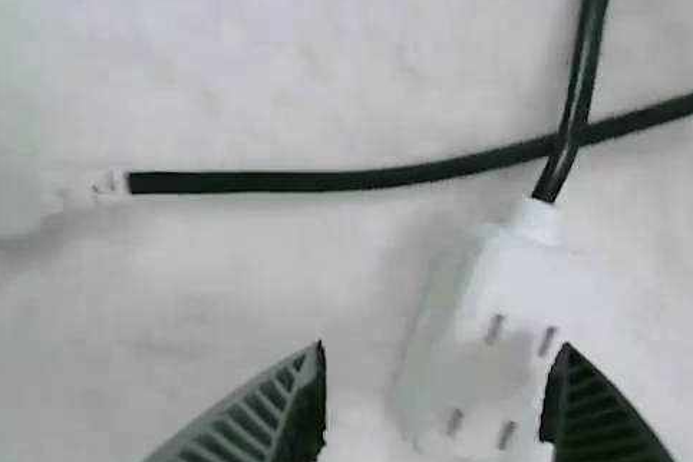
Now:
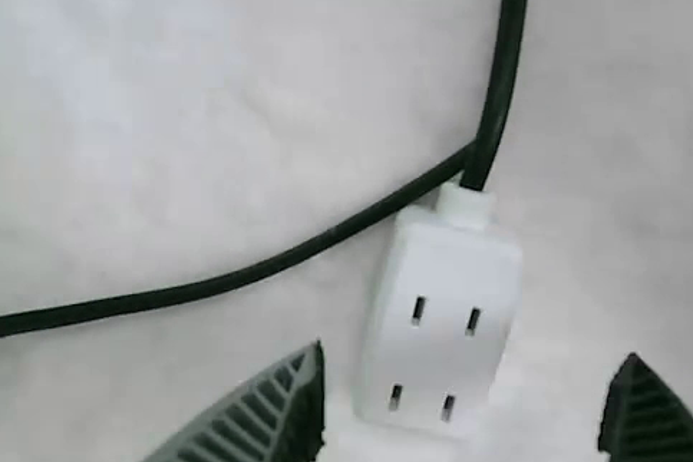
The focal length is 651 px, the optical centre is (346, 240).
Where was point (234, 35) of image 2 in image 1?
out of view
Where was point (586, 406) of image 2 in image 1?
out of view
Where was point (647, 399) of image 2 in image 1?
on the gripper
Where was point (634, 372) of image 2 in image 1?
on the gripper
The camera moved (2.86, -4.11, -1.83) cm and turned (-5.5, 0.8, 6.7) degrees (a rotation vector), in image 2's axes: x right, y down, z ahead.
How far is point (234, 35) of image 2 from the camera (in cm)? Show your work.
In image 1: out of view, so can't triangulate
Depth by eye ≈ 12.8 cm
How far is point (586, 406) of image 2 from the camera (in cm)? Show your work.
In image 1: out of view, so can't triangulate
Depth by eye ≈ 16.0 cm
